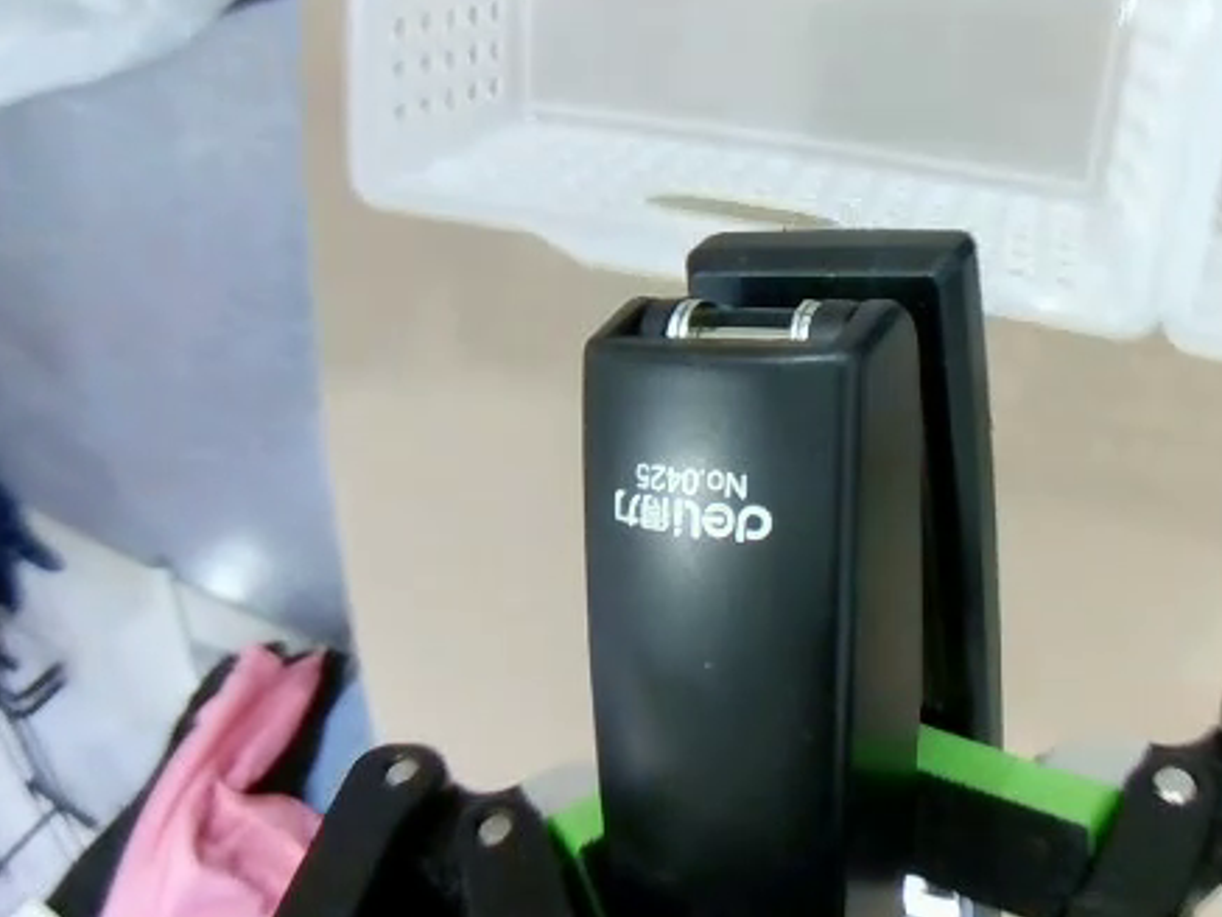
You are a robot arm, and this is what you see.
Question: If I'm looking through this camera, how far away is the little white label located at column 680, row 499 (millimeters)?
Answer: 90 mm.

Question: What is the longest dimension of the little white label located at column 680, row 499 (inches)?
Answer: 0.6 in.

